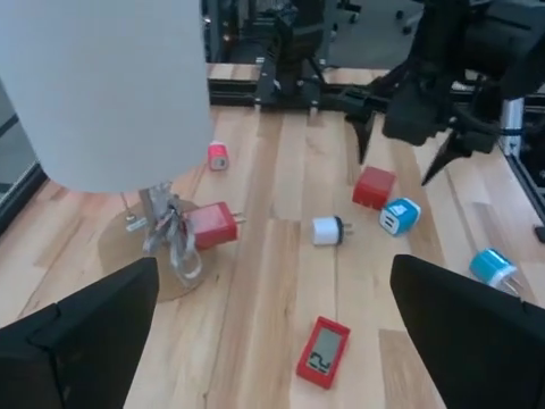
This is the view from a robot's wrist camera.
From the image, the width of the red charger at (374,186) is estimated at 4.6cm.
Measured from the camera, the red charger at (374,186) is 51.2cm away.
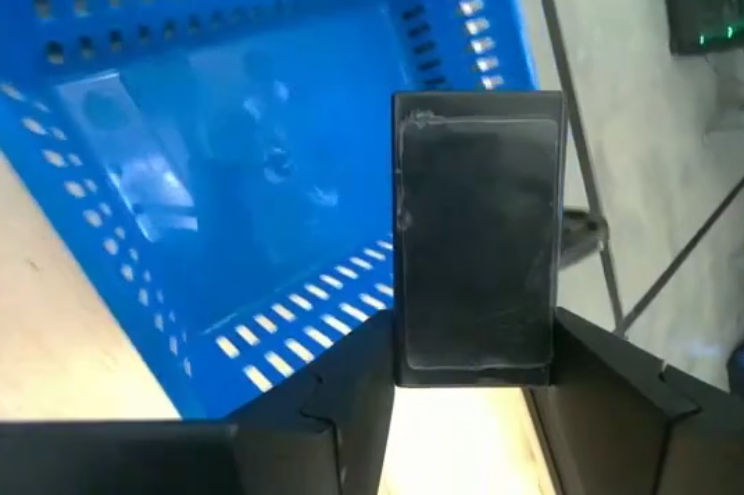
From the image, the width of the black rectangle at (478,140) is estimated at 3.4cm.
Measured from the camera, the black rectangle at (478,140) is 8.9cm away.
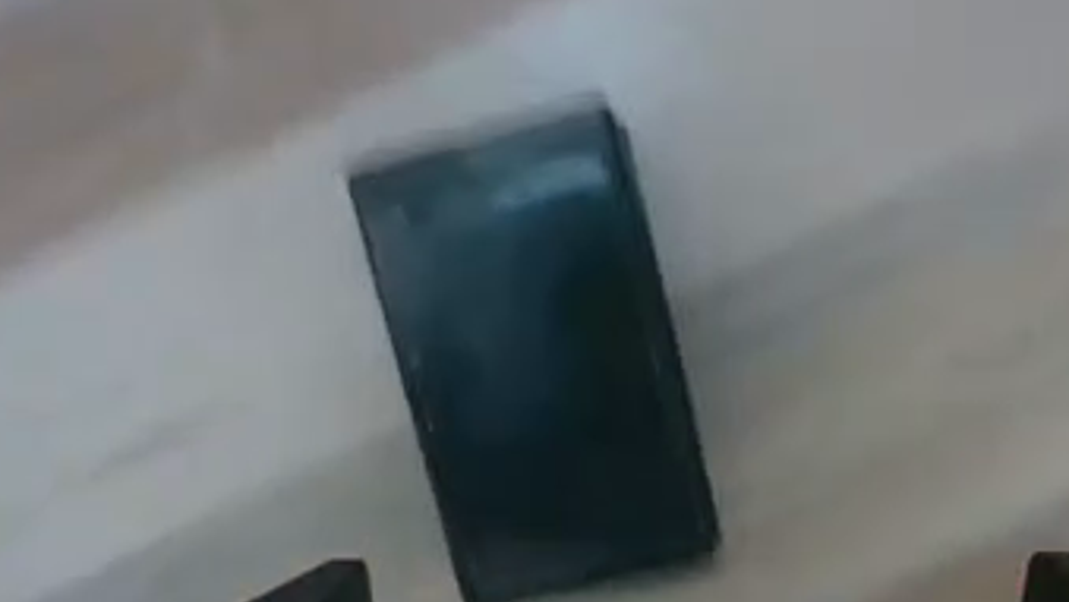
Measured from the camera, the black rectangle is 13.0cm away.
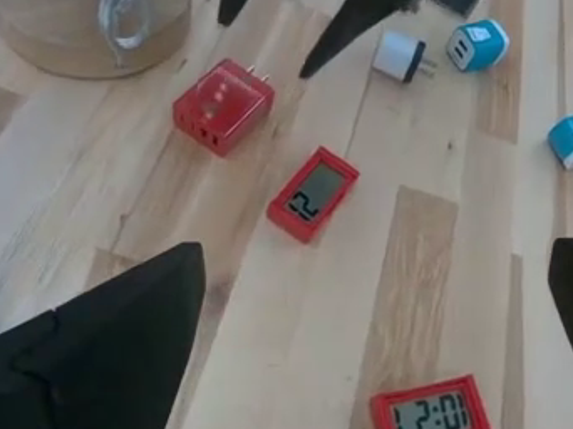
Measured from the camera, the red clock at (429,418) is 30.8cm away.
